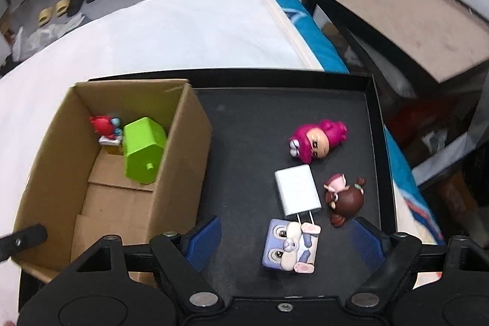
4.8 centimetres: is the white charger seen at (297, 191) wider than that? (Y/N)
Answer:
N
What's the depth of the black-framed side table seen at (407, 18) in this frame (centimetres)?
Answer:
49.4 centimetres
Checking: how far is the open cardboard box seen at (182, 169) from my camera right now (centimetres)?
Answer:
21.9 centimetres
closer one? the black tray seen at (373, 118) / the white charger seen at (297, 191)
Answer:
The white charger
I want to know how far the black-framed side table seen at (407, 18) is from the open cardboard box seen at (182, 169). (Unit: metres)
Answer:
0.534 metres
